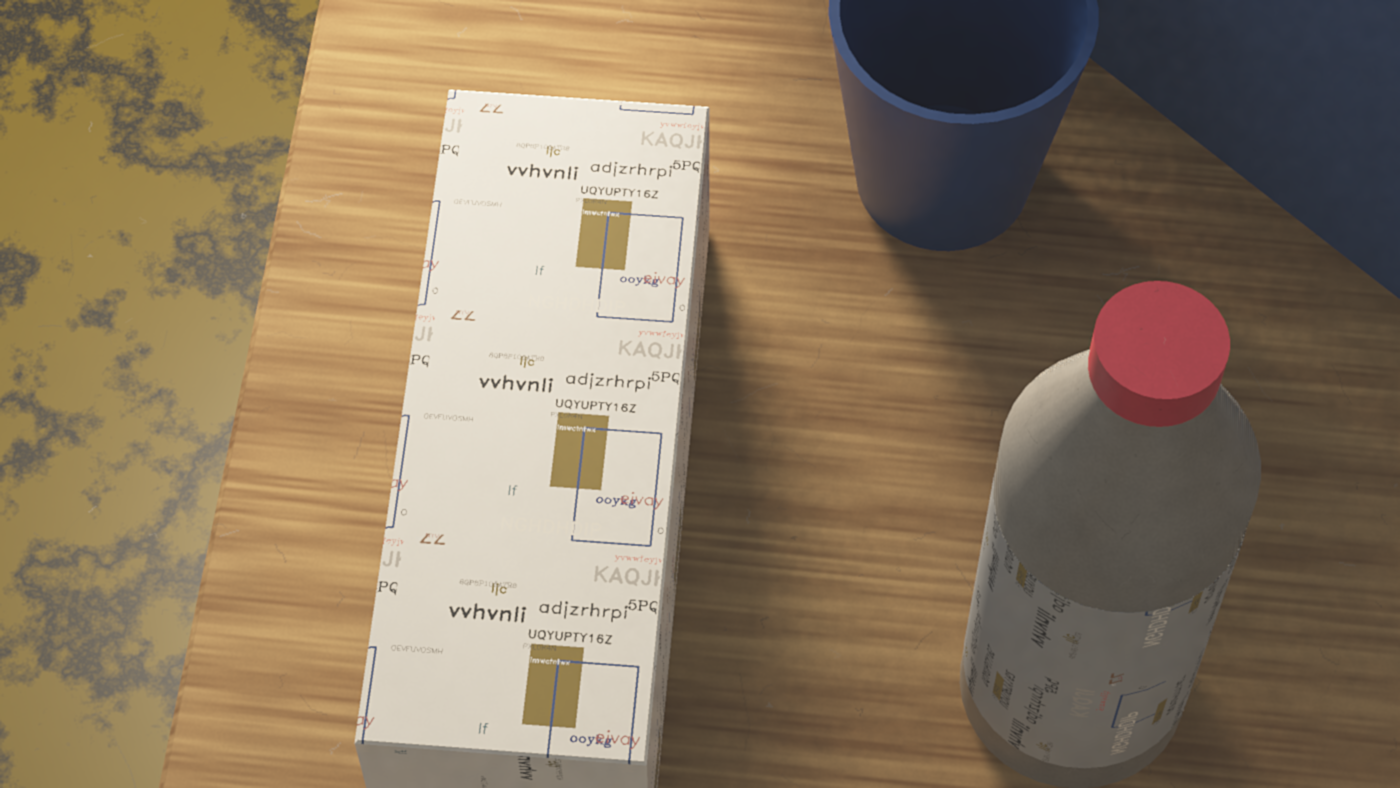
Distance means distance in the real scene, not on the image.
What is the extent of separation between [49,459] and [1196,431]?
0.972 metres

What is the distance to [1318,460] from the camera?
2.900 feet

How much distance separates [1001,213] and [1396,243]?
11.4 centimetres

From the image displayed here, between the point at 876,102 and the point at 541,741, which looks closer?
the point at 541,741

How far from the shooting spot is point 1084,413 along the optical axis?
70.3 cm

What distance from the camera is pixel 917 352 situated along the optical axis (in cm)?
90.1

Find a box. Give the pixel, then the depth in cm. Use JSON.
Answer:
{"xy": [542, 450], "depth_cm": 81.1}

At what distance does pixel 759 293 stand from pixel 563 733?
18.6cm

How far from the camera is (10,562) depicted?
60.51 inches

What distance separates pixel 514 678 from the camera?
78.0 centimetres

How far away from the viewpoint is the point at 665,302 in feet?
2.732

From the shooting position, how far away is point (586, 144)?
857 millimetres

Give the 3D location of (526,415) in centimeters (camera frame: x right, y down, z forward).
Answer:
(-4.6, 0.6, 81.6)

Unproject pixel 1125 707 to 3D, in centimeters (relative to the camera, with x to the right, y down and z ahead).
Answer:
(10.9, 8.0, 78.8)

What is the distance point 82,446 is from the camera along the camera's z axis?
1568 mm

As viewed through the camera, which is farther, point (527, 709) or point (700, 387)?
point (700, 387)

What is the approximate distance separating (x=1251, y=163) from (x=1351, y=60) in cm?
7.8

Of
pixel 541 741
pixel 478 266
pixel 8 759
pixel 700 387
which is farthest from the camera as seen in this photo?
pixel 8 759
